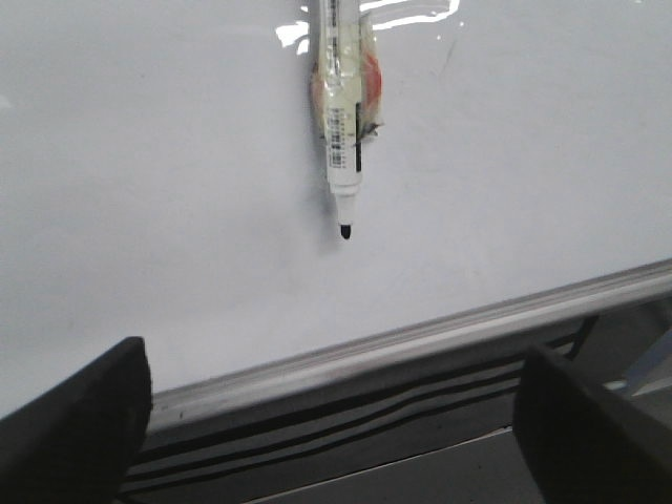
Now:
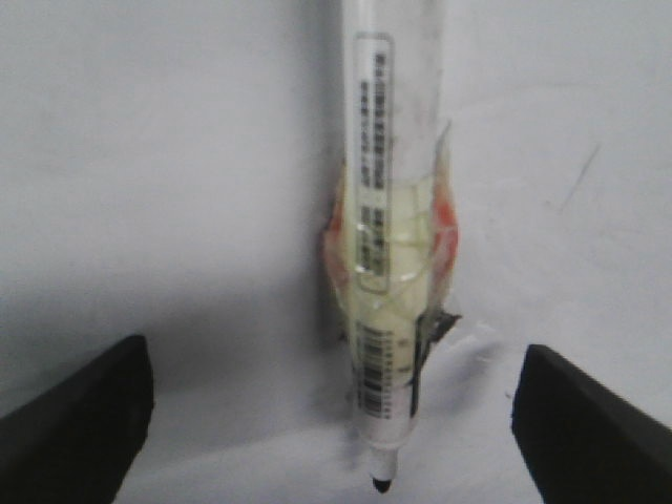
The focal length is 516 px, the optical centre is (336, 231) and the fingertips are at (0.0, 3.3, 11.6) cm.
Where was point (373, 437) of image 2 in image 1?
[337, 183]
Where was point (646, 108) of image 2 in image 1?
[480, 19]
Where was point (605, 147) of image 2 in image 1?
[459, 41]
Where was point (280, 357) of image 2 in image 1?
[287, 164]
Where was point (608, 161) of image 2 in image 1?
[463, 49]
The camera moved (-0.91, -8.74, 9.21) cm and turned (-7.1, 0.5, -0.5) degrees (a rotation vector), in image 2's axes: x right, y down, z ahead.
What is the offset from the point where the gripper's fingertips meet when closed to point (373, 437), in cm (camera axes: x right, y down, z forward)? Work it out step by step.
Same point in image 1: (337, 183)
Lens distortion: small
Without the rotation = (337, 183) rotated by (7.1, -0.5, 0.5) degrees = (333, 117)
Disparity in y = 117 - 437 = -320 px
Pixels from centre = 117 - 231 = -114 px
Depth = (focal length * move down - pixels from centre * move ahead) / disparity = (516 * (-8.74) - (-114) * 9.21) / (-320) = (-4509.84 - (-1049.94)) / (-320) = -3459.9 / (-320) = 10.8 cm
Right of the camera = (x - centre x) * depth / focal length = (373 - 336) * 10.8 / 516 = 0.8 cm
Down from the camera = (y - centre y) * depth / focal length = (437 - 231) * 10.8 / 516 = 4.3 cm
From the fingertips = (right, down, depth) - fingertips = (0.8, 4.3, 10.8) - (0.0, 3.3, 11.6) = (0.8, 1.0, -0.8) cm
Between the fingers? yes
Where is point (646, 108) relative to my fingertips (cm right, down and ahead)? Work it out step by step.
Same point in image 1: (480, 19)
Lens distortion: small
Without the rotation = (480, 19) rotated by (7.1, -0.5, 0.5) degrees = (486, -58)
Disparity in y = -58 - 108 = -166 px
Pixels from centre = -58 - 231 = -289 px
Depth = (focal length * move down - pixels from centre * move ahead) / disparity = (516 * (-8.74) - (-289) * 9.21) / (-166) = (-4509.84 - (-2661.69)) / (-166) = -1848.15 / (-166) = 11.1 cm
Right of the camera = (x - centre x) * depth / focal length = (646 - 336) * 11.1 / 516 = 6.7 cm
Down from the camera = (y - centre y) * depth / focal length = (108 - 231) * 11.1 / 516 = -2.6 cm
From the fingertips = (right, down, depth) - fingertips = (6.7, -2.6, 11.1) - (0.0, 3.3, 11.6) = (6.7, -5.9, -0.5) cm
Between the fingers? no
